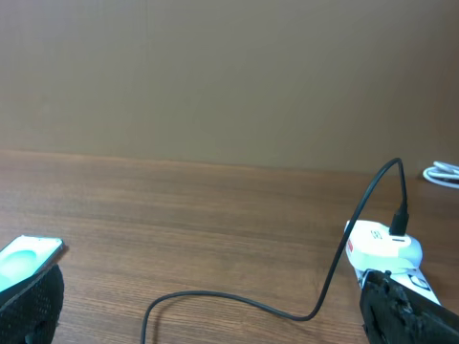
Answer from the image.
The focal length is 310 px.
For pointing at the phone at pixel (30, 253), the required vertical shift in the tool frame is down.
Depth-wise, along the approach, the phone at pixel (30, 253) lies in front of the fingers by 227 millimetres.
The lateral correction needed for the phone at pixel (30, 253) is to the left.
